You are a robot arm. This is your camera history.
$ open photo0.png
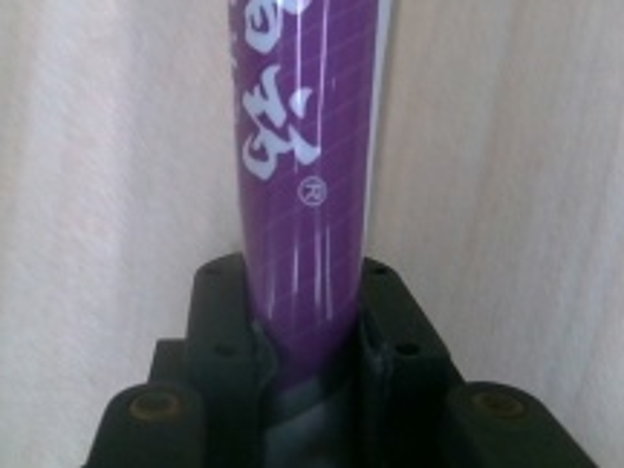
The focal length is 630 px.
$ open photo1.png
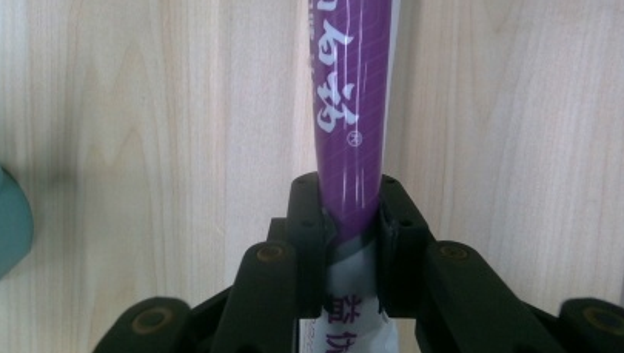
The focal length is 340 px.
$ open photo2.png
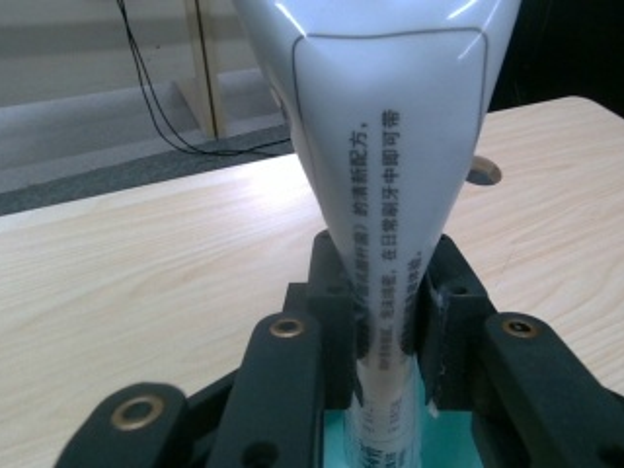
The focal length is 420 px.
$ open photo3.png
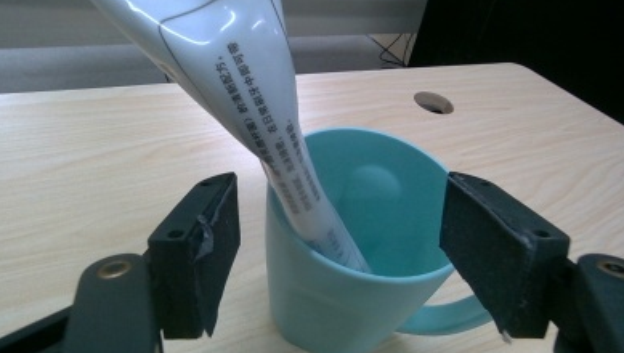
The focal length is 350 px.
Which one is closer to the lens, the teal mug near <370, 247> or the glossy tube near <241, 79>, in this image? the glossy tube
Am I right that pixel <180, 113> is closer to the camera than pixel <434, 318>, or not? no
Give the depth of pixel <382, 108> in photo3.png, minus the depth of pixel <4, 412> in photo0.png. 27.9 cm
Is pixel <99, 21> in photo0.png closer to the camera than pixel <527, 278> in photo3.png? no
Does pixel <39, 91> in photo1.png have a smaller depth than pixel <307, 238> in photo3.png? no
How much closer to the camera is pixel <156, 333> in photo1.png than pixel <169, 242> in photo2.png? 27.4 cm
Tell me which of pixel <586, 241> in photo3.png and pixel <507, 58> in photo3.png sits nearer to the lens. pixel <586, 241> in photo3.png
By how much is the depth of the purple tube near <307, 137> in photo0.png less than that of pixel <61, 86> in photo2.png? 110.3 cm
